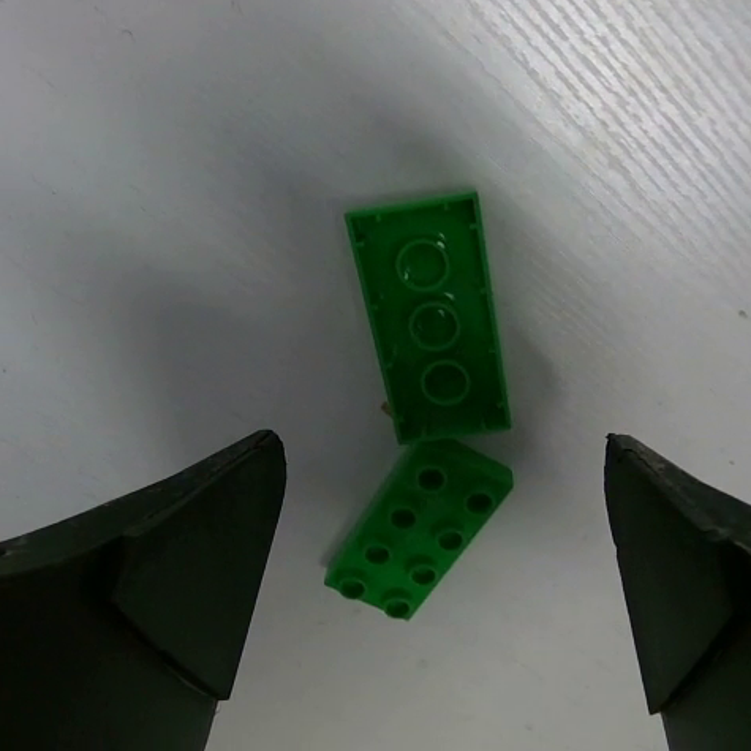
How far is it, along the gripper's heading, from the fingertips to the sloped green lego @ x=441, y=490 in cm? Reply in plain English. The forward offset of the sloped green lego @ x=441, y=490 from the gripper's fingertips along the approach axis is 0.6 centimeters.
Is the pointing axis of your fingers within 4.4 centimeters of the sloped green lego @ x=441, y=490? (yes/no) yes
